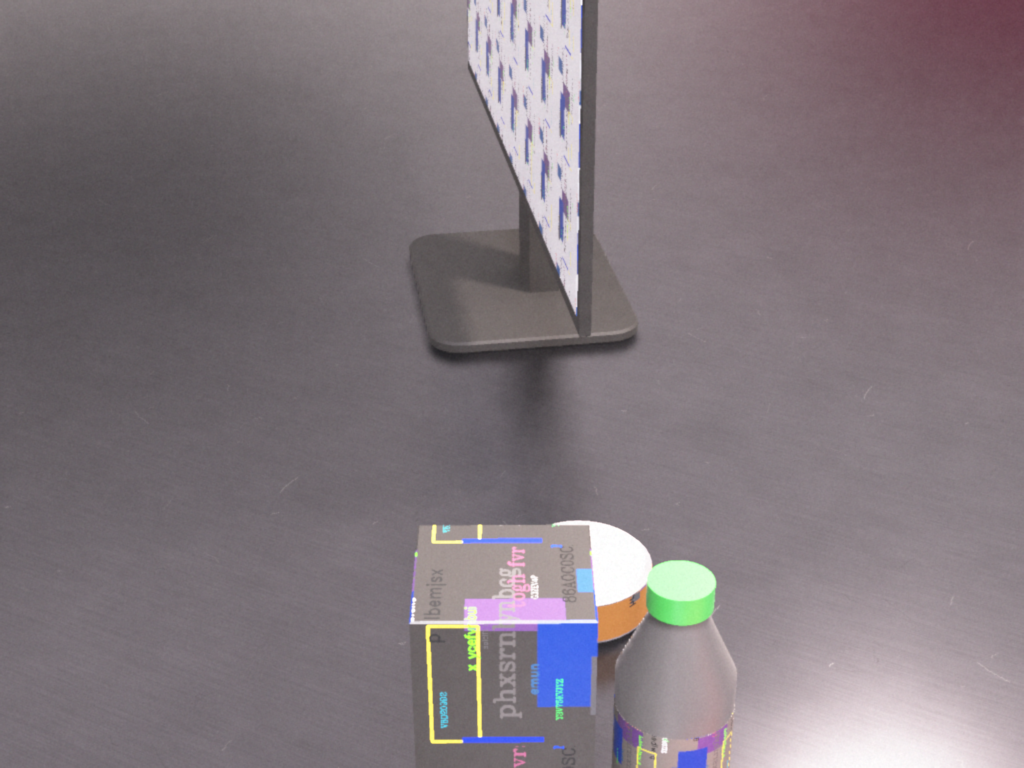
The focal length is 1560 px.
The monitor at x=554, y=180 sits 3.5ft from the camera.
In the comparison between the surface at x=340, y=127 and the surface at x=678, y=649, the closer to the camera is the surface at x=678, y=649.
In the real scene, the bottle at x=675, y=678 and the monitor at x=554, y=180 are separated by 1.6ft, point to point.
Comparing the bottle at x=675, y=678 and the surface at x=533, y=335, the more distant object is the surface at x=533, y=335.
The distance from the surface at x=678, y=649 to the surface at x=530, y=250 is 2.1ft.
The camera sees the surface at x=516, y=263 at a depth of 4.4ft.
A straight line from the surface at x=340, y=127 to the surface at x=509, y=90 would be 1.6ft long.
